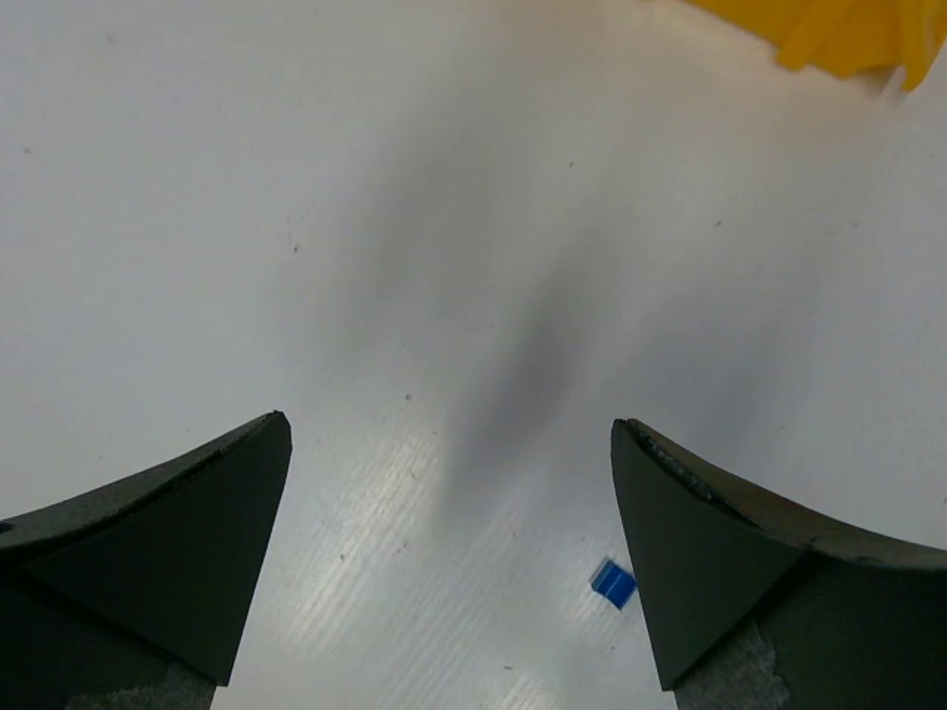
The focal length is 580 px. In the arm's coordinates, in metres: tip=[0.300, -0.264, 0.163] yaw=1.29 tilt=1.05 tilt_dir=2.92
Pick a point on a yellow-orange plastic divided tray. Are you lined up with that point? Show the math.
Yellow-orange plastic divided tray: pixel (847, 37)
Going straight down, the gripper lands at: (490, 441)
Offset right in the image ≈ 0.172 m
Offset up in the image ≈ 0.193 m
Image right, in the arm's axes = (cos(yaw), sin(yaw)) = (cos(1.29), sin(1.29)) = (0.277, 0.961)
Image up, in the arm's axes = (-sin(yaw), cos(yaw)) = (-0.961, 0.277)
Move = offset right × image right + offset up × image up = 0.172 × (0.277, 0.961) + 0.193 × (-0.961, 0.277) = (-0.138, 0.219) m
Target = tip + move = (0.300, -0.264) + (-0.138, 0.219) = (0.162, -0.045) m
Distance to move = √((-0.138)² + 0.219²) = 0.259 m
Lined up (within 0.02 m)? 0.259 ≥ 0.02, so no
